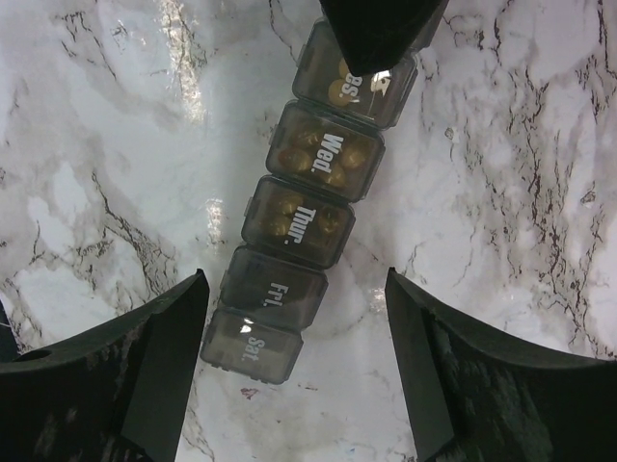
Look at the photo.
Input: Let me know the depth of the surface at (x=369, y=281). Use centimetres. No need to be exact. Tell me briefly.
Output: Measured from the camera, the surface at (x=369, y=281) is 18 cm away.
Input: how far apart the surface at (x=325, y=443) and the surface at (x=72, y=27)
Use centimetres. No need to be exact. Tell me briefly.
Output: The surface at (x=72, y=27) lies at a distance from the surface at (x=325, y=443) of about 22 cm.
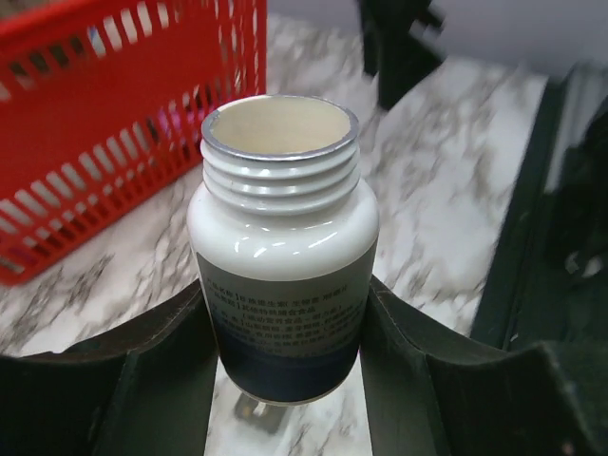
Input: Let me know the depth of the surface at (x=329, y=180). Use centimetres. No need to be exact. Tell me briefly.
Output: Measured from the camera, the surface at (x=329, y=180) is 8 cm away.
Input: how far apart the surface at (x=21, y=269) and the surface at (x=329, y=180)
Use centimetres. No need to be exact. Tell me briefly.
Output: The surface at (x=329, y=180) lies at a distance from the surface at (x=21, y=269) of about 44 cm.
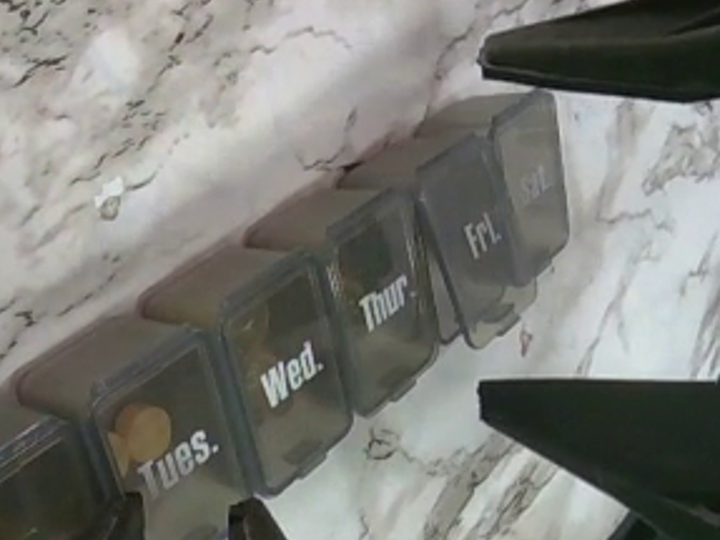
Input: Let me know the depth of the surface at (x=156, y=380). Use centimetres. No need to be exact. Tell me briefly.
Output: Measured from the camera, the surface at (x=156, y=380) is 15 cm away.
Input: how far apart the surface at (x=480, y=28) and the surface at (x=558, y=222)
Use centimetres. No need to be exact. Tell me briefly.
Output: The surface at (x=558, y=222) lies at a distance from the surface at (x=480, y=28) of about 5 cm.
